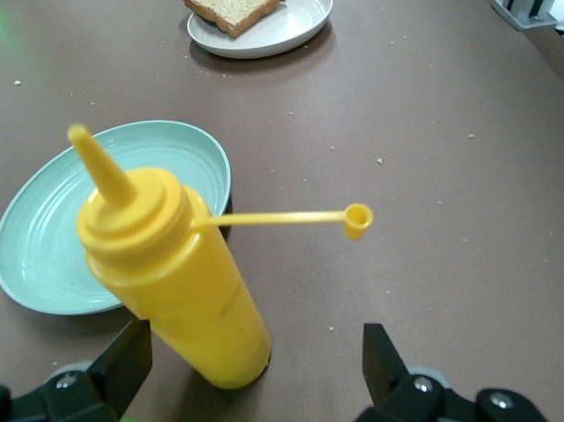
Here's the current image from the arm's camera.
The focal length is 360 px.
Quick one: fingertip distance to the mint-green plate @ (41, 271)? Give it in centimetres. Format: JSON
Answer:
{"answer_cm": 20.7}
